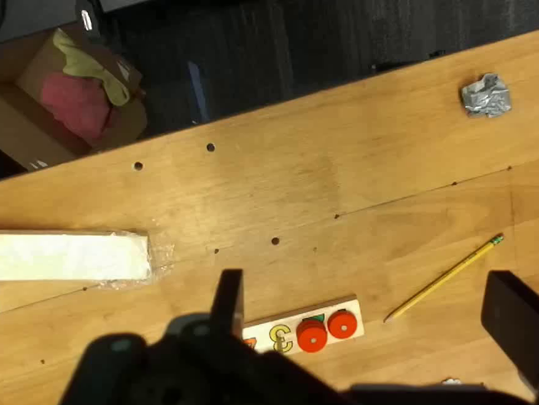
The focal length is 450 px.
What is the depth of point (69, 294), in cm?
52.8
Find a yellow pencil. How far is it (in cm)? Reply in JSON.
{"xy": [498, 238], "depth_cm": 55.3}
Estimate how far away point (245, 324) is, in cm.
56.5
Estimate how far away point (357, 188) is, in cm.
52.0
